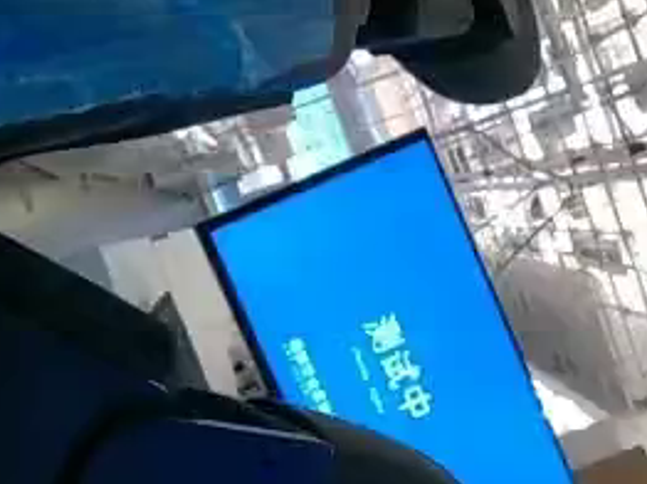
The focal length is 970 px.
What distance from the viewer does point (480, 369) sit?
143.5 cm

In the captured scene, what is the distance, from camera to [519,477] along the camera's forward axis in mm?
1427

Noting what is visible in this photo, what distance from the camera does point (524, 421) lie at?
4.715 ft

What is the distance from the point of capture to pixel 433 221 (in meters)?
1.446

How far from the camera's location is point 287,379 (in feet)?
4.565

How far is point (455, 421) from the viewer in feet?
4.662

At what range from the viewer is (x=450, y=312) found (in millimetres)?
1437

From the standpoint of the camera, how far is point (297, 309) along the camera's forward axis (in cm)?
140.4
